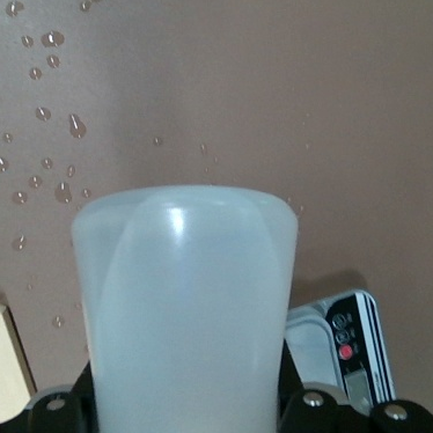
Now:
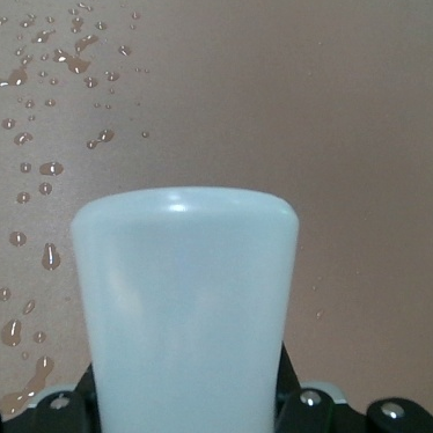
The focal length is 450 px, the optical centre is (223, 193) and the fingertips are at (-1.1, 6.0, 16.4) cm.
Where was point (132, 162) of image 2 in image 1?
[130, 22]
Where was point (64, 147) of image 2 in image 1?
[58, 13]
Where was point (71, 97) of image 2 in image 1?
out of view
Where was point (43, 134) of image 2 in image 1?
[33, 1]
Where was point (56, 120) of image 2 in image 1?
out of view
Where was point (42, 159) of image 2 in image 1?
[40, 29]
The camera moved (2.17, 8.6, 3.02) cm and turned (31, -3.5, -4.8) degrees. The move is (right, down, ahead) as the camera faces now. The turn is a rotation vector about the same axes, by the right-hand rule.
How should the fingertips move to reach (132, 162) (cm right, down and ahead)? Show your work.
Match in image 1: (130, 22)
Lens distortion: small
Without the rotation = (130, 22) rotated by (-31, 3.5, 4.8) degrees = (167, 269)
Disparity in y = 269 − 162 = 107 px
Pixels from centre = 269 − 193 = 76 px
Depth = (focal length × move down − pixels from centre × move ahead) / disparity = (450 × 8.6 − 76 × 3.02) / 107 = (3870 − 229.52) / 107 = 3640.48 / 107 = 34.0 cm
Right of the camera = (x − centre x) × depth / focal length = (132 − 223) × 34.0 / 450 = -6.9 cm
Down from the camera = (y − centre y) × depth / focal length = (162 − 193) × 34.0 / 450 = -2.3 cm
Offset = (right, down, depth) − fingertips = (-6.9, -2.3, 34.0) − (-1.1, 6.0, 16.4) = (-5.8, -8.3, 17.6) cm
Between the fingers? no
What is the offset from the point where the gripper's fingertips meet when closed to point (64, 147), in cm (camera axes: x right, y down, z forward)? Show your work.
Match in image 1: (58, 13)
Lens distortion: small
Without the rotation = (58, 13) rotated by (-31, 3.5, 4.8) degrees = (103, 256)
Disparity in y = 256 − 147 = 109 px
Pixels from centre = 256 − 193 = 63 px
Depth = (focal length × move down − pixels from centre × move ahead) / disparity = (450 × 8.6 − 63 × 3.02) / 109 = (3870 − 190.26) / 109 = 3679.74 / 109 = 33.8 cm
Right of the camera ≈ -12.1 cm
Down from the camera ≈ -3.5 cm
Offset = (right, down, depth) − fingertips = (-12.1, -3.5, 33.8) − (-1.1, 6.0, 16.4) = (-11.0, -9.5, 17.4) cm
Between the fingers? no
